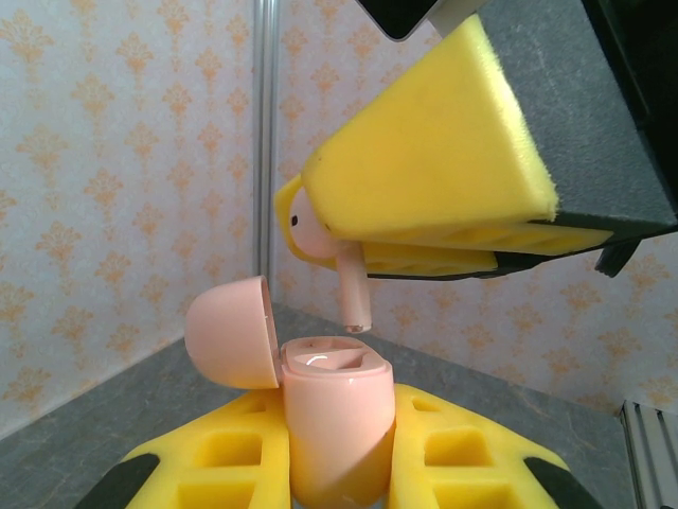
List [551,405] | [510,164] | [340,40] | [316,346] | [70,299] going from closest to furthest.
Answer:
1. [510,164]
2. [316,346]
3. [70,299]
4. [551,405]
5. [340,40]

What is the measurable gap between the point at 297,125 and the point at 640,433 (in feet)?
2.516

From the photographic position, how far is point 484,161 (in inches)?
2.54

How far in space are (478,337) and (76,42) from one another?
764 mm

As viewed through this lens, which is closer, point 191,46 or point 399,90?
point 399,90

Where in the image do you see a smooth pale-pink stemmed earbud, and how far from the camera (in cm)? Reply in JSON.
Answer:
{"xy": [353, 286], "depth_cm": 8.4}

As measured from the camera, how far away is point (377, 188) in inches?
2.72

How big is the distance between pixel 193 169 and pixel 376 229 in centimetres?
72.4

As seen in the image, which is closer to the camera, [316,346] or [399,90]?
[399,90]

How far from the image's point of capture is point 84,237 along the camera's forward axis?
586mm

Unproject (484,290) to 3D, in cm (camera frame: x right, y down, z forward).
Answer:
(26.7, 6.1, 73.7)

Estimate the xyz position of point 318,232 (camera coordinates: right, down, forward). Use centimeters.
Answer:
(-0.3, -0.5, 8.5)

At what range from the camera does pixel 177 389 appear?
0.626 m

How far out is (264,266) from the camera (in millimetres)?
940

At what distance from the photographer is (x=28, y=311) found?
0.540m

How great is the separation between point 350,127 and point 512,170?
2.7cm

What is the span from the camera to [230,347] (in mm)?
77

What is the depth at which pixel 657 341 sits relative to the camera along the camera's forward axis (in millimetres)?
630
